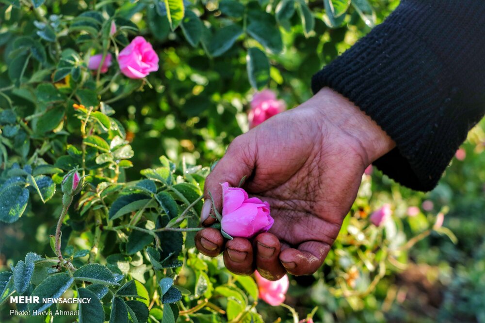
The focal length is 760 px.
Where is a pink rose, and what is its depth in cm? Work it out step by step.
Location: (243, 213)
Endpoints: (221, 184), (265, 231)
Size in the image = √((265 − 221)² + (231 − 184)²) = 64 px
Physical size ≈ 4.3 cm
Distance from the camera = focal length × physical size / size in the image = 760 × 4.3 / 64 = 51.1 cm
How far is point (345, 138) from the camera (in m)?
0.602
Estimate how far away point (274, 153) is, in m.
0.571
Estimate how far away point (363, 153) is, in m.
0.605
